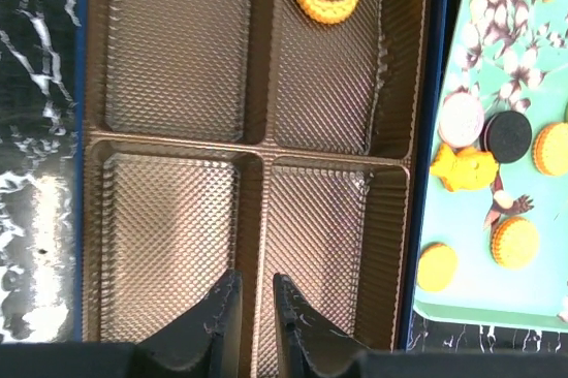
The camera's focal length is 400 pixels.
How far forward until the jaws are level with the mint-green tray at (518, 46)? Use centimeters.
That'd be 26.4 cm.
What side-to-side motion aligns the claw with the black cookie at (507, 131)? Use centimeters.
Best guess: 20.9 cm right.
Lateral offset direction of the mint-green tray at (518, 46) relative to the TCP: left or right?
Right!
The orange cookie at (326, 10) is on the left or the right of the end effector?
Right.
Forward gap along the tool axis between gripper tips and the orange cookie at (326, 10)? Use centimeters.
About 20.8 cm.
How far should the end effector advance along its axis to be level with the black cookie at (507, 131)? Use centimeters.
Estimated 20.5 cm.
